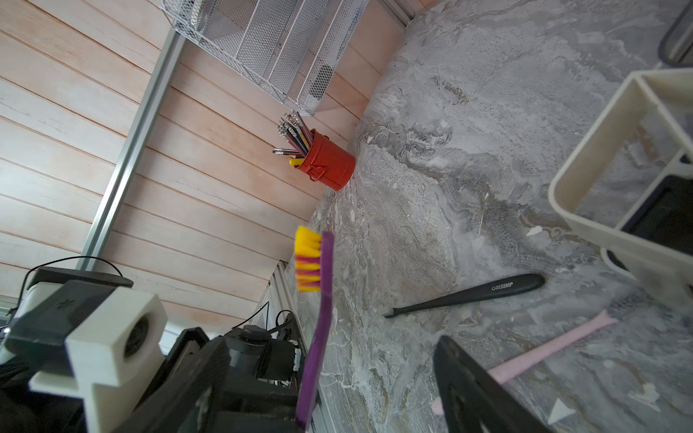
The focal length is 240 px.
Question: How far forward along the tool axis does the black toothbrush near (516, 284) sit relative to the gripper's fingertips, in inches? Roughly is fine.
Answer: The gripper's remaining advance to be level with the black toothbrush near (516, 284) is 4 in.

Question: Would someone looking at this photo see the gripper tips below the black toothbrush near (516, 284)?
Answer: Yes.

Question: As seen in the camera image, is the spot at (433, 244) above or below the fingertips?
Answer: The spot at (433, 244) appears above the fingertips in the camera image.

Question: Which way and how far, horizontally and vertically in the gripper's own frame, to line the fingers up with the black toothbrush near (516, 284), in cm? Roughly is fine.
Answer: Aligning the claw with the black toothbrush near (516, 284) in the gripper's own frame takes 17 cm right and 7 cm down.

